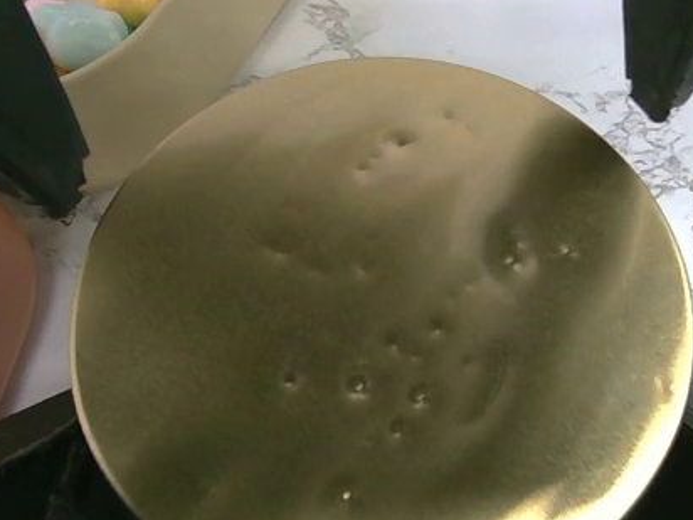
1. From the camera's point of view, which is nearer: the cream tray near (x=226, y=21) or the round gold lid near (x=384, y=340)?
the round gold lid
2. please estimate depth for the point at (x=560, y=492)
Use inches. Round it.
3 in
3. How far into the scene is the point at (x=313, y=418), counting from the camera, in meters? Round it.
0.08 m
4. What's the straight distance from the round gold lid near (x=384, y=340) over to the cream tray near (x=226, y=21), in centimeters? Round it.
13 cm
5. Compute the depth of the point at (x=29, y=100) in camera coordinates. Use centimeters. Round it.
10 cm
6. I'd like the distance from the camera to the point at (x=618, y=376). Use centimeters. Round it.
8 cm
